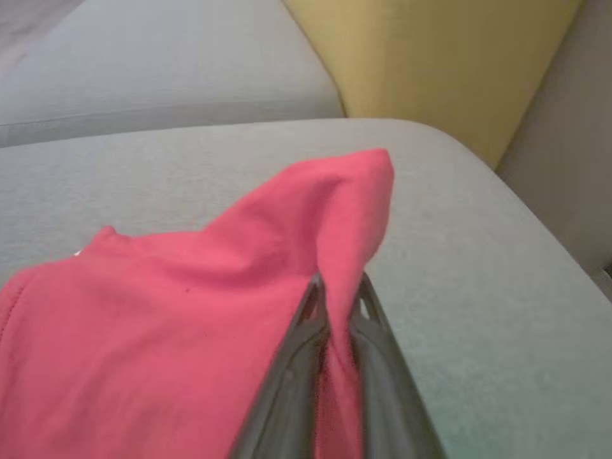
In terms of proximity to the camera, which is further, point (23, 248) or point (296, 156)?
point (296, 156)

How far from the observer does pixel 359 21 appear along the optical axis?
1.555 feet

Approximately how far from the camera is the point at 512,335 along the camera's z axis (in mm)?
190

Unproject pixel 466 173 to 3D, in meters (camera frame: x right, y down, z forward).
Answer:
(0.176, -0.062, 0.334)

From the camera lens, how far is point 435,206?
0.28 m

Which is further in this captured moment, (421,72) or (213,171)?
(421,72)

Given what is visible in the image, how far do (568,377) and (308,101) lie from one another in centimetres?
49.6

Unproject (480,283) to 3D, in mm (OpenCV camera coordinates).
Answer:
(130, 40, 220)

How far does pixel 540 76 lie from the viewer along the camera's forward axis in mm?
482

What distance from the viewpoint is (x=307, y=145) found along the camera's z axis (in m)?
0.35

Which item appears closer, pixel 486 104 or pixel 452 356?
pixel 452 356

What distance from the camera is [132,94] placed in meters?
0.49

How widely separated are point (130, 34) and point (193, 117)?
27.5 cm

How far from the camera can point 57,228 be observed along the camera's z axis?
0.24 meters

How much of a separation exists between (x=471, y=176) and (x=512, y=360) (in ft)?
0.69

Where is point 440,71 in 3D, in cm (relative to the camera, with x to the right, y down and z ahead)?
(19.4, -22.8, 44.9)

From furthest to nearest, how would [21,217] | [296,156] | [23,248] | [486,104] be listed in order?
[486,104]
[296,156]
[21,217]
[23,248]

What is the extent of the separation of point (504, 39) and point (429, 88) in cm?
11.7

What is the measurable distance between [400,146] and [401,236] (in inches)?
6.22

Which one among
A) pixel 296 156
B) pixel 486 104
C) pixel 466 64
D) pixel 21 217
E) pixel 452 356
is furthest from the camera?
pixel 486 104

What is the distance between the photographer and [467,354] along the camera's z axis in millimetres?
180

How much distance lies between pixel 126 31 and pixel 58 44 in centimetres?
11.8

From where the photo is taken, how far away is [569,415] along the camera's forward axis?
15.4cm
